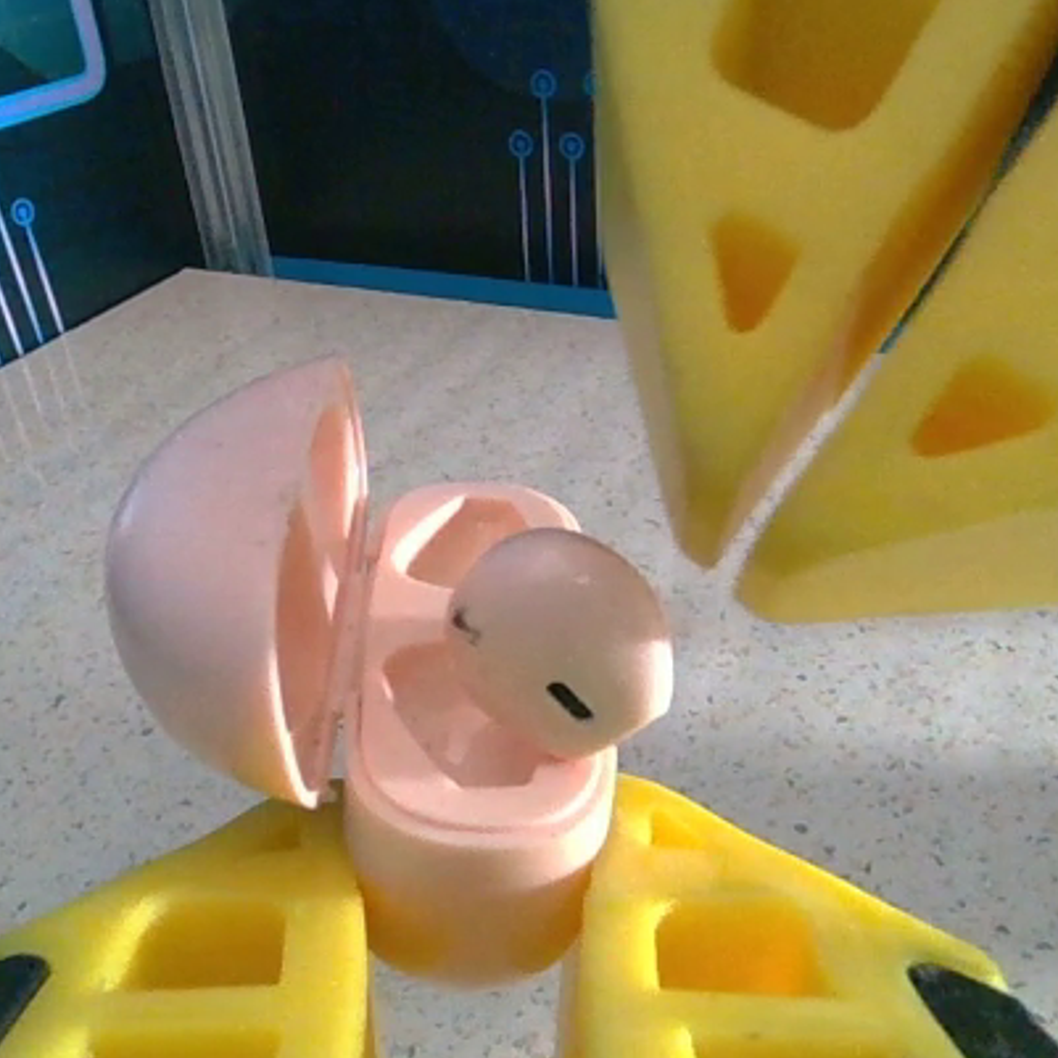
Which half of the photo could you skip when looking for the lid, right or left? Right
Suppose someone rolled the lid directly at the earbud at (555, 626). Would it head toward the right or left of the photo? Right
